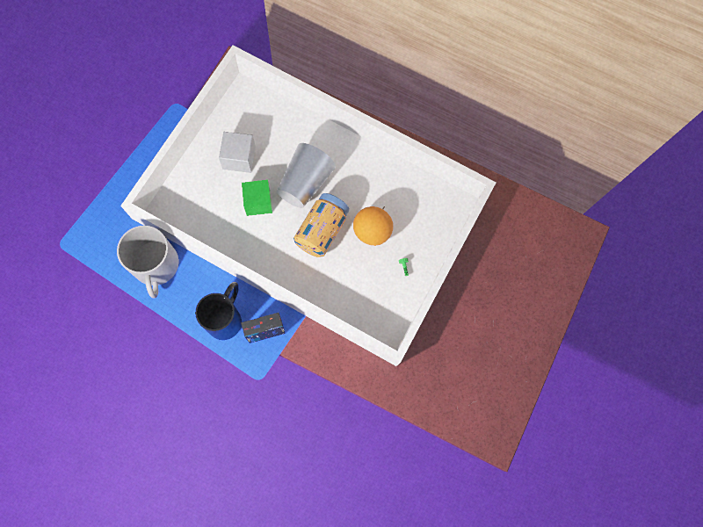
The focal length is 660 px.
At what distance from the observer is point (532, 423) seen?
6.117 ft

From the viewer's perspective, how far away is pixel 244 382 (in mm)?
1861

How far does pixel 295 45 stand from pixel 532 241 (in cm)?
76.7

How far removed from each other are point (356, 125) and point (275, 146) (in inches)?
6.82

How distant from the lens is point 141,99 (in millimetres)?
2071

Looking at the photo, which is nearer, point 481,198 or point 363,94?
point 481,198

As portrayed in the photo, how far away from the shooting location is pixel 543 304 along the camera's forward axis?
4.299ft

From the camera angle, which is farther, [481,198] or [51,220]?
[51,220]

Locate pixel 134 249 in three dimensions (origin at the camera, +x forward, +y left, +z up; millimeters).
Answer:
(1281, 422, 28)

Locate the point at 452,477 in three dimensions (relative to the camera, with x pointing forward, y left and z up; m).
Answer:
(1.818, -0.279, -0.589)

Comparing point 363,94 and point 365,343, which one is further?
point 363,94

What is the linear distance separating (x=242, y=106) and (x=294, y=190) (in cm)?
25.6

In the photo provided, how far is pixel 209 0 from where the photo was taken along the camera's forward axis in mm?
2173

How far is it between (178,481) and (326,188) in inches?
37.65

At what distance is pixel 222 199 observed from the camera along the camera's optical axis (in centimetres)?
133.5

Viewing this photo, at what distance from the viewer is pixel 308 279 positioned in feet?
4.265

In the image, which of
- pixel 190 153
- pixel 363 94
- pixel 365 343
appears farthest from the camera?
pixel 363 94

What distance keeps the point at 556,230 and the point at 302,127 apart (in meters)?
0.566

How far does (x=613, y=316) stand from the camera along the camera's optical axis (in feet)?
6.413

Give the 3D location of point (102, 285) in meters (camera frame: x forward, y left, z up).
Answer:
(1.915, 0.722, -0.062)

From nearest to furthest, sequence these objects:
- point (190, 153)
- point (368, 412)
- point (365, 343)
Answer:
point (365, 343)
point (190, 153)
point (368, 412)

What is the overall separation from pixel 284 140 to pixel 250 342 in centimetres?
42.6

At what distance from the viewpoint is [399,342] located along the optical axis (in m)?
1.276
